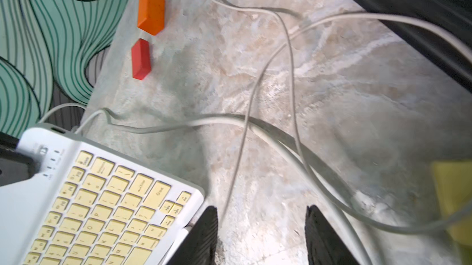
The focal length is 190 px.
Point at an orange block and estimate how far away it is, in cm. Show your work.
Pixel: (151, 21)
Endpoints: (138, 10), (164, 12)
Size in pixels = √((164 - 138)² + (12 - 10)²) = 26 px
Actual size ≈ 4.1 cm
Depth = focal length · actual size / size in pixels = 190 · 4.1 / 26 = 30.0 cm
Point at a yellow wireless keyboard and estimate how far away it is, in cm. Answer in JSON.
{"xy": [92, 220], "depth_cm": 17.6}
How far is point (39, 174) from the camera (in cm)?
15.2
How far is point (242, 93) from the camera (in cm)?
19.3
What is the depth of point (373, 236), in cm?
11.9
